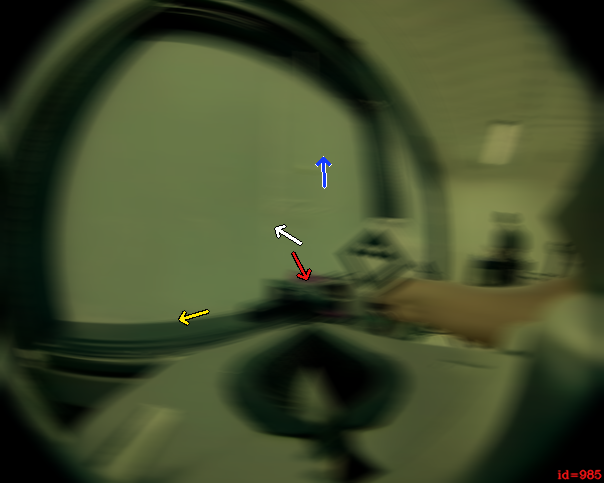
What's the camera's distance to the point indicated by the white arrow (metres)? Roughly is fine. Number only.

0.28

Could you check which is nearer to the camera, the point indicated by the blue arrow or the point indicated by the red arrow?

point indicated by the red arrow

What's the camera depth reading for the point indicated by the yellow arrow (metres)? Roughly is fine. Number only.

0.18

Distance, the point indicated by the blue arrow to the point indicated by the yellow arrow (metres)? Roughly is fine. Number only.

0.47

